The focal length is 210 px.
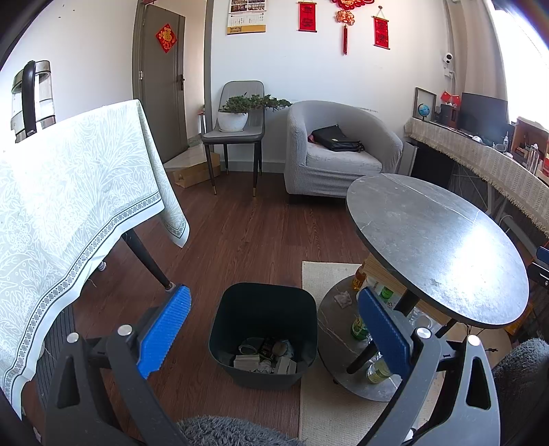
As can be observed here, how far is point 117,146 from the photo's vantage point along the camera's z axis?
1.074ft

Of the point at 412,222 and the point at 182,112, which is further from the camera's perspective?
the point at 182,112

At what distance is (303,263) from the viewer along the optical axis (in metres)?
0.959

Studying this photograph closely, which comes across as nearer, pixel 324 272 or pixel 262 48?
pixel 324 272

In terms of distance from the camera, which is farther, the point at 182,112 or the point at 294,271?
the point at 182,112

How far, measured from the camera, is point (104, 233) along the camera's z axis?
13.07 inches

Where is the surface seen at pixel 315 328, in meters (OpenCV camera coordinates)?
(0.095, 0.223, 0.423)

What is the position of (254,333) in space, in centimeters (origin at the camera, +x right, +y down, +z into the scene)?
(-6.2, 35.5, 64.0)

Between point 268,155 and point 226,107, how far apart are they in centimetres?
64.8

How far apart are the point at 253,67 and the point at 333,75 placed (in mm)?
641

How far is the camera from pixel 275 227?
46.70 inches

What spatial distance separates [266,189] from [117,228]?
50.24 inches

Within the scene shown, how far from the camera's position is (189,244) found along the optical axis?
1054mm

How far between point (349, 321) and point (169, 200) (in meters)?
0.628

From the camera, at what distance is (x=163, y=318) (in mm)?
82

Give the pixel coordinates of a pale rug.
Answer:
[329, 408]

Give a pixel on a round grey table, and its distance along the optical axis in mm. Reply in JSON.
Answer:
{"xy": [436, 247], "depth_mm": 260}

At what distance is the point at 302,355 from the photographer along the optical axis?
0.575 metres

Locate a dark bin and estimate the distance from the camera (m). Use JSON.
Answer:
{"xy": [262, 335], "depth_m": 0.642}

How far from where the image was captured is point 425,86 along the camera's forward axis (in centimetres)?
118.4
